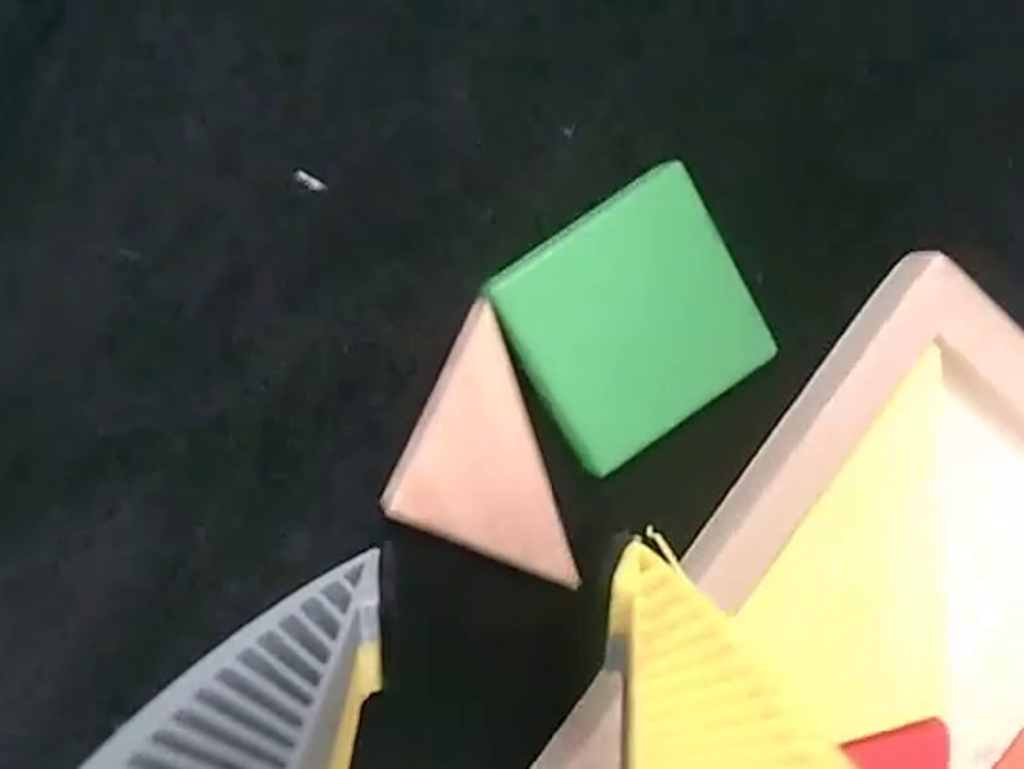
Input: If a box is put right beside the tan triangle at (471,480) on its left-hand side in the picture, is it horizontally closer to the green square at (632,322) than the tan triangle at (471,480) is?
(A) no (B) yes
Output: (A) no
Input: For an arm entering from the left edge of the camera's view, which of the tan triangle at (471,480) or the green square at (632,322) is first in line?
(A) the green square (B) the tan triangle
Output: (B) the tan triangle
